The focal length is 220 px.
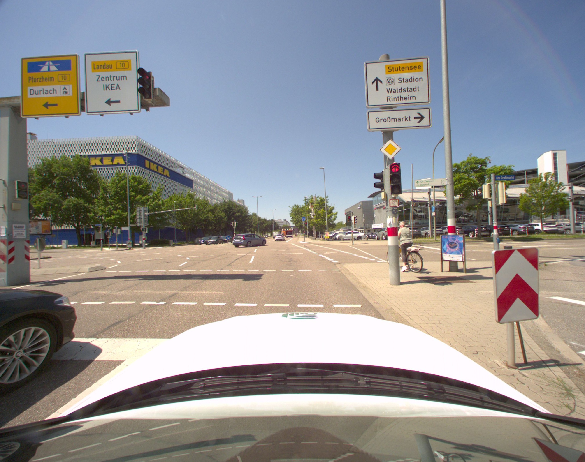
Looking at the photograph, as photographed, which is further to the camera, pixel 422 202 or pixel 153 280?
pixel 422 202

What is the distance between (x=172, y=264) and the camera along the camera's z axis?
1088cm

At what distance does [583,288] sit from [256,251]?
51.3 ft

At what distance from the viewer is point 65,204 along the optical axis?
1588 inches

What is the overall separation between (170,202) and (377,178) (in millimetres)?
56694

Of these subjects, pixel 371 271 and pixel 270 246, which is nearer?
pixel 371 271

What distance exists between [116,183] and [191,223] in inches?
721

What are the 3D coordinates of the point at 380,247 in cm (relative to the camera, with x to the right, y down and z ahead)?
(682, 142, 1776)

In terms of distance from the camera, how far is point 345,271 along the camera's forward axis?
814 cm

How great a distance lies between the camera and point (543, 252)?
11.5 metres

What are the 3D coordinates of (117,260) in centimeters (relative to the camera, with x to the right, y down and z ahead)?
(-1211, 204, 1483)

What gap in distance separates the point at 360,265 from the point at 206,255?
1096cm

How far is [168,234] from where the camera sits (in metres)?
72.2

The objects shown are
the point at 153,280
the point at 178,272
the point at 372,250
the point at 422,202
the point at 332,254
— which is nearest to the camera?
the point at 153,280

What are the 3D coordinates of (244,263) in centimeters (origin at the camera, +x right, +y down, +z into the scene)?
(-251, 160, 1044)

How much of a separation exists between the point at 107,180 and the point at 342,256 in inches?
2465

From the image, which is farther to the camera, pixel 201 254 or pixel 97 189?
pixel 97 189

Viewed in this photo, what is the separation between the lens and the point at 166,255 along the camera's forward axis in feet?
55.5

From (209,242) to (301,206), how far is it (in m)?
34.8

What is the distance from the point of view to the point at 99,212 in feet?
142

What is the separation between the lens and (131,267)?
10377 mm

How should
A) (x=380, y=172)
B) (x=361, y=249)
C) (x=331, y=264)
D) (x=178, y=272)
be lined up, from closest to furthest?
(x=380, y=172), (x=178, y=272), (x=331, y=264), (x=361, y=249)

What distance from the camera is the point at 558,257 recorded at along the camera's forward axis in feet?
31.5
